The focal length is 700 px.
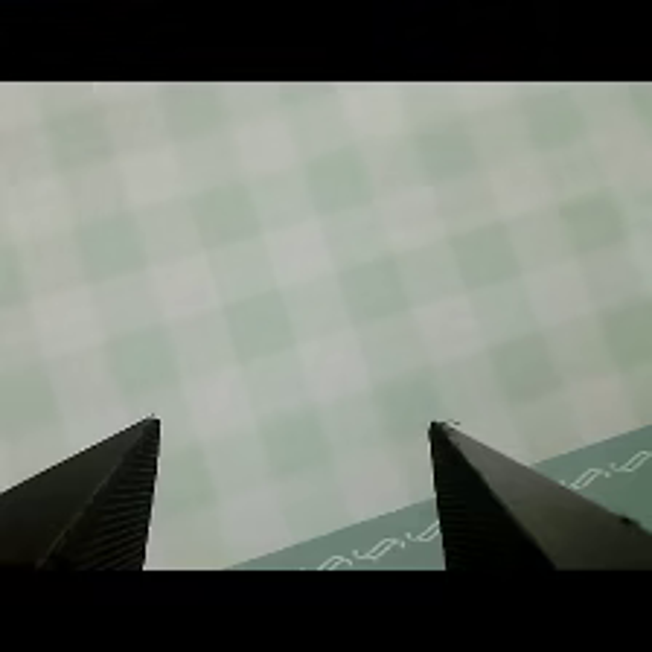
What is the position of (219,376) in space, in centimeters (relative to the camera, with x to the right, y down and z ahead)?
(-5.2, 2.4, 43.2)

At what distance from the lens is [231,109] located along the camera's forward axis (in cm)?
46.1

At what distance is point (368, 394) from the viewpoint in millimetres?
434

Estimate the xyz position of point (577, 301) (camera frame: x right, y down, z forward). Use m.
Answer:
(0.176, -0.023, 0.449)

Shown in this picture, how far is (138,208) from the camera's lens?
1.473 feet

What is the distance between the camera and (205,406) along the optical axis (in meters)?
0.43

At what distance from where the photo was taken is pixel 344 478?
426 millimetres

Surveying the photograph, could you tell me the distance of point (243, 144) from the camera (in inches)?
18.06

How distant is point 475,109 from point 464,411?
0.662 ft

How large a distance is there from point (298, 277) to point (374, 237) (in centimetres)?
5.6

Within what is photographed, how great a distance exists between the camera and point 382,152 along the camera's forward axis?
0.46m

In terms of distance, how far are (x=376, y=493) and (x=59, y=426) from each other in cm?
19.7

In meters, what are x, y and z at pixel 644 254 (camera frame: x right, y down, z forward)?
(0.222, -0.054, 0.456)

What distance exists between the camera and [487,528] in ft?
0.30

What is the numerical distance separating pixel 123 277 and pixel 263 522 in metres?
0.17

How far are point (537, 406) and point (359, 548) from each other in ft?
0.47

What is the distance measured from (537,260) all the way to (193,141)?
237 mm

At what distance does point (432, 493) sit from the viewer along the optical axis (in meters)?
0.43
